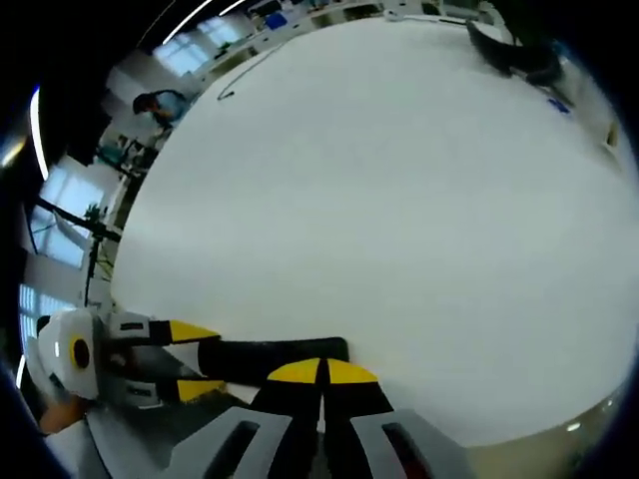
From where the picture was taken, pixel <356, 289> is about 0.147 m away.
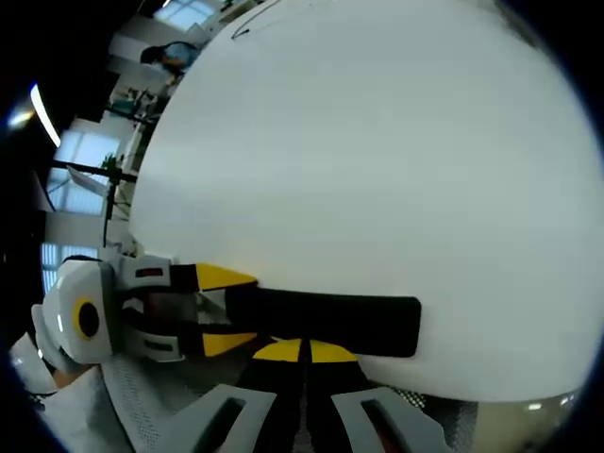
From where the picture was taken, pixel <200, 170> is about 0.253 m away.
